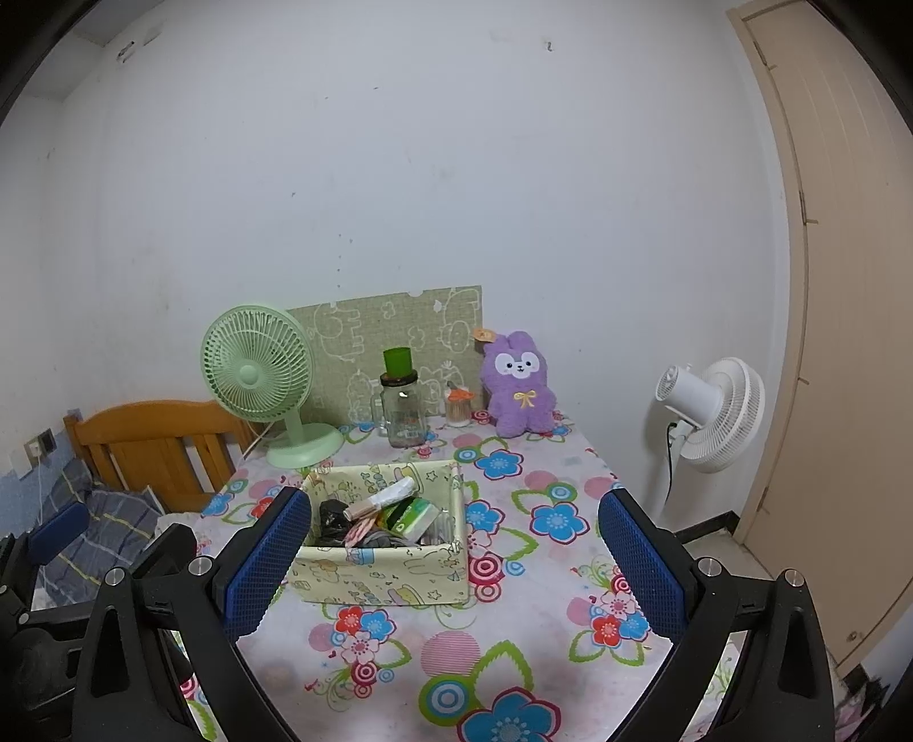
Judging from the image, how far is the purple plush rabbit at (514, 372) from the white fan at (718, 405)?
approx 49.9 cm
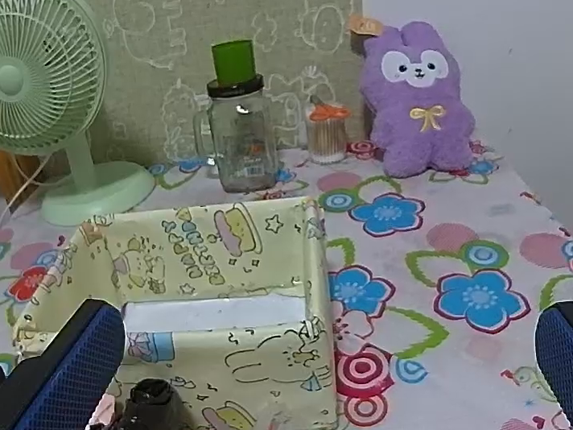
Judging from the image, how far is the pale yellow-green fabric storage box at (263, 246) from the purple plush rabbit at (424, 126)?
approx 30.4 cm
